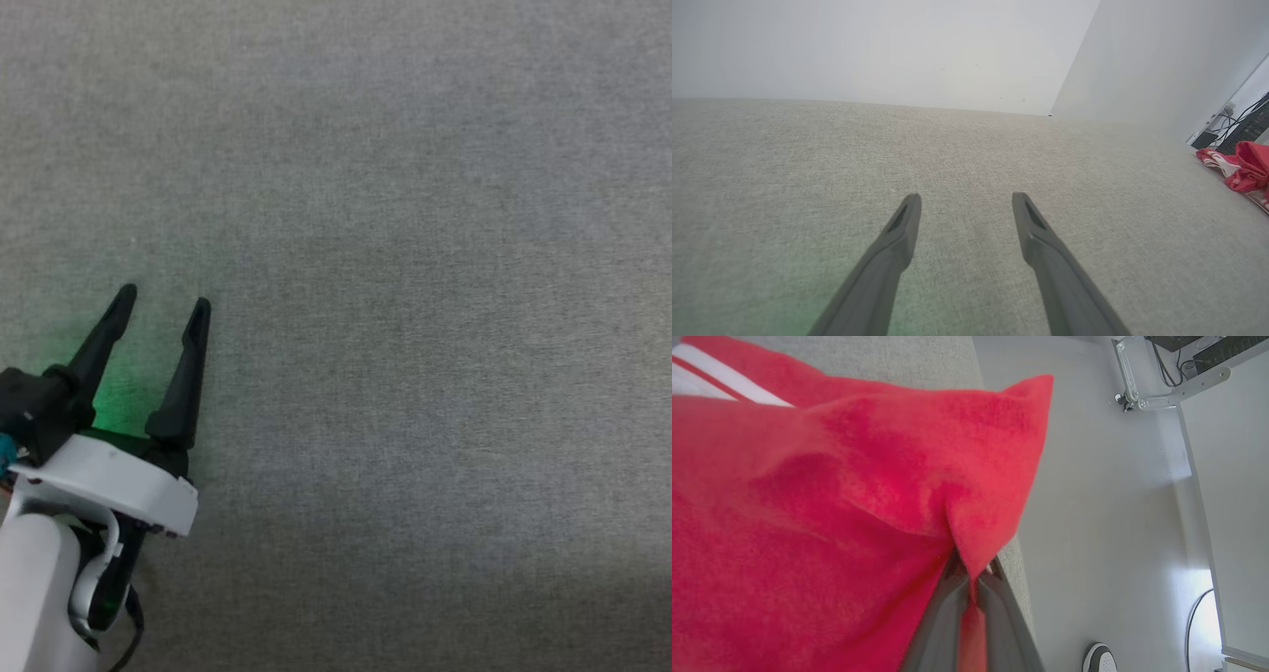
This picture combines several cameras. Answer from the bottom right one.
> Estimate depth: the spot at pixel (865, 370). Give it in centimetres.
About 16.9 cm
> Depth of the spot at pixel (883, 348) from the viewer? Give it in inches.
About 7.0 in
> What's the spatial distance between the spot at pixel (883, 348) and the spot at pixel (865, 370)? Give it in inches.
About 1.1 in
